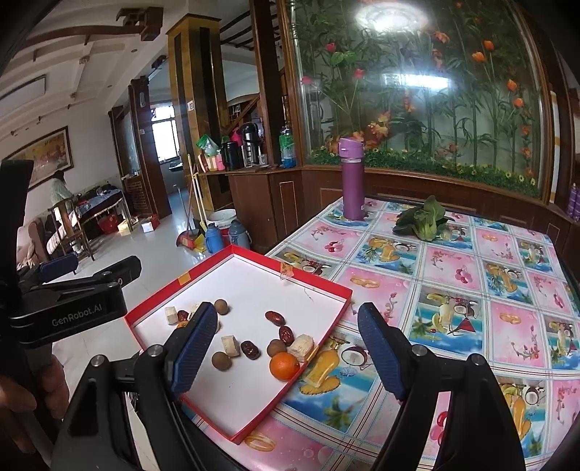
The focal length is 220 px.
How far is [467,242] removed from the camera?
42.5 cm

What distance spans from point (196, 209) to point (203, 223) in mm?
193

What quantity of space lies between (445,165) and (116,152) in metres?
5.38

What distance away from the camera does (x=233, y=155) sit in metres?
1.65

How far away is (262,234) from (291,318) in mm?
1539

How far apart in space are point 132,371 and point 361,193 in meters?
0.60

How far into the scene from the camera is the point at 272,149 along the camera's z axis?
1.57 meters

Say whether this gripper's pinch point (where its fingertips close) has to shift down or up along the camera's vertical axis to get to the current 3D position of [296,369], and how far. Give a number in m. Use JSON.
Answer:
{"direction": "down", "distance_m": 0.099}

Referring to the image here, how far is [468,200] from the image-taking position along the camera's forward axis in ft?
3.21

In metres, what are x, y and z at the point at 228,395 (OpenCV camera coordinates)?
(-0.068, 0.172, 0.207)

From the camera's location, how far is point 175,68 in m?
1.52

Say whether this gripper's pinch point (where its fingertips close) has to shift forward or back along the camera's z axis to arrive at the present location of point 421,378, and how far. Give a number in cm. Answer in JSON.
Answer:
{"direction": "back", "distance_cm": 7.1}

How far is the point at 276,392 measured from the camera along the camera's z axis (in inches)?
8.26

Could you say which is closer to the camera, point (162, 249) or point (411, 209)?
point (411, 209)

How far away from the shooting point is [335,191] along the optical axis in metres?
1.47

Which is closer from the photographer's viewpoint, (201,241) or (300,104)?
(300,104)

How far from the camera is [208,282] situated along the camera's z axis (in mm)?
386

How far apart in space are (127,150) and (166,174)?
106.5cm

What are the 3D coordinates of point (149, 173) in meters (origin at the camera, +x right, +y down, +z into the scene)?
(-2.205, -1.144, 2.943)

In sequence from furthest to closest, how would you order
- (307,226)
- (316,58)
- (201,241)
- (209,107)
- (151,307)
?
1. (201,241)
2. (209,107)
3. (316,58)
4. (307,226)
5. (151,307)

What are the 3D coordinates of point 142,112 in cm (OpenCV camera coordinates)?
(-228.6, -209.6, 250.1)

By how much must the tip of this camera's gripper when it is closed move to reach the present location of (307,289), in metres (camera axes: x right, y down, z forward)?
(0.031, 0.038, 0.235)

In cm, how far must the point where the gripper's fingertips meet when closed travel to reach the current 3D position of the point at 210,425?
16.1

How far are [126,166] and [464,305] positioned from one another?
5.16 meters

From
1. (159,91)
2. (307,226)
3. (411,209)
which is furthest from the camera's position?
(159,91)

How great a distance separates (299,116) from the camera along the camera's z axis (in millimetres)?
1375

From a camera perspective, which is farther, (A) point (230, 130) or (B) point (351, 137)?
(A) point (230, 130)
